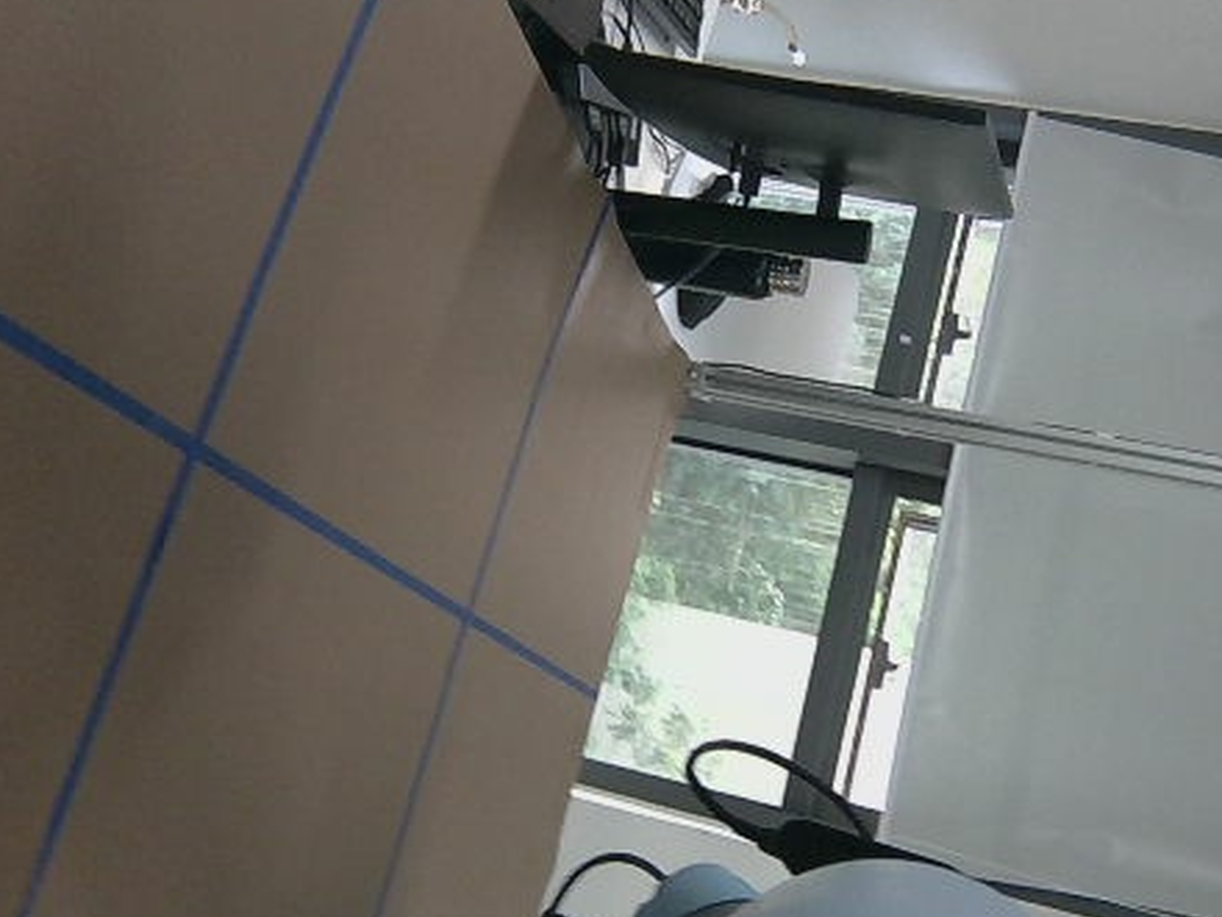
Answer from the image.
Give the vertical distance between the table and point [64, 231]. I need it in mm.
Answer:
0
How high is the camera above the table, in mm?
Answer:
446
